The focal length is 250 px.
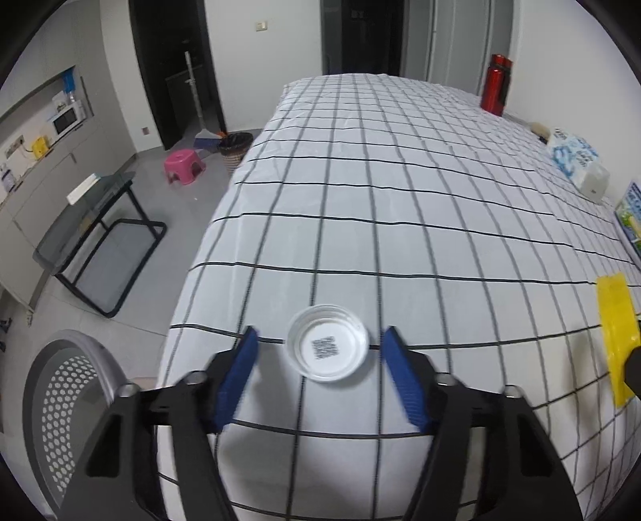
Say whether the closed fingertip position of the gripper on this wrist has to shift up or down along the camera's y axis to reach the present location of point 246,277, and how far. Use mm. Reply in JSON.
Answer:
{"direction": "up", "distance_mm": 29}

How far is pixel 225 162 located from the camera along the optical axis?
55.58 inches

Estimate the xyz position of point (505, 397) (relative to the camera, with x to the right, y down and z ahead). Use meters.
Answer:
(0.061, 0.043, 0.056)

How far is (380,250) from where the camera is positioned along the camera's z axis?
0.160m

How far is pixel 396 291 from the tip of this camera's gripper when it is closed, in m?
0.050

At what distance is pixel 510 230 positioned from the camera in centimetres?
17.2

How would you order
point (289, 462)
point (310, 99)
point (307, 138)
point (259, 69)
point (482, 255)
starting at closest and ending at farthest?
point (289, 462) → point (482, 255) → point (307, 138) → point (310, 99) → point (259, 69)

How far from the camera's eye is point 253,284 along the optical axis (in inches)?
5.74

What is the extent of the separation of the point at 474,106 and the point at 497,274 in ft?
1.974

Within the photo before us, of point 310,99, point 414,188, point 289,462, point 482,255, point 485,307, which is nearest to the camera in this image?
point 289,462

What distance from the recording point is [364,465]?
85mm

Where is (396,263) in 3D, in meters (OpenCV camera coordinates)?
(0.048, -0.003, 0.153)

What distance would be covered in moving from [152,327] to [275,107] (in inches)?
75.05

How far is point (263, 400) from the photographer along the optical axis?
0.106m

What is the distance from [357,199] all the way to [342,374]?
134mm

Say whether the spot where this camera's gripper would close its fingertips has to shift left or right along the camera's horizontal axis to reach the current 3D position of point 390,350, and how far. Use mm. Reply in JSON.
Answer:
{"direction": "right", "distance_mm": 31}

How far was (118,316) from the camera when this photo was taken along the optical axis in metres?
0.921

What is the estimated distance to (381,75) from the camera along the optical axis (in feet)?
1.997

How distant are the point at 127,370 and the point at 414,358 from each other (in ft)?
3.935

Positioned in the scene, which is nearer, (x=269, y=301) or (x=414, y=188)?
(x=269, y=301)

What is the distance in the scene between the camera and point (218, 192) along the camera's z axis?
1451mm

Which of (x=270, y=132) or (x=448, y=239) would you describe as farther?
(x=270, y=132)

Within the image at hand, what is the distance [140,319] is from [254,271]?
3.762 ft

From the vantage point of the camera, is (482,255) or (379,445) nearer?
(379,445)

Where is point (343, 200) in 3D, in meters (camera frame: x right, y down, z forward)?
(0.018, -0.054, 0.191)

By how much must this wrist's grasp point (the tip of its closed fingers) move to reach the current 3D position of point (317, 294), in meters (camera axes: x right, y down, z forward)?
(-0.002, -0.020, 0.010)

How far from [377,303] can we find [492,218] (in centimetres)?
14.6
